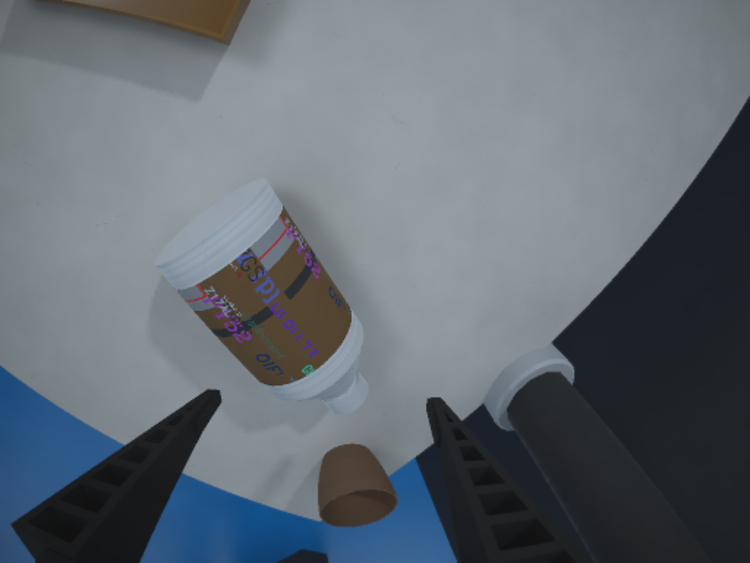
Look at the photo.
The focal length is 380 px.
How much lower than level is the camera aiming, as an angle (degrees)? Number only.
59

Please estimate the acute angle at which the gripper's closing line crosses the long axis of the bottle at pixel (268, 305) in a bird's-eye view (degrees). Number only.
62

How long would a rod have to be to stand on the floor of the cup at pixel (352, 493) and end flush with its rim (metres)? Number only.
0.053

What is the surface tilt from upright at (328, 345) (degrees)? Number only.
56

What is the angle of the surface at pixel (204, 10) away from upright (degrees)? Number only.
90

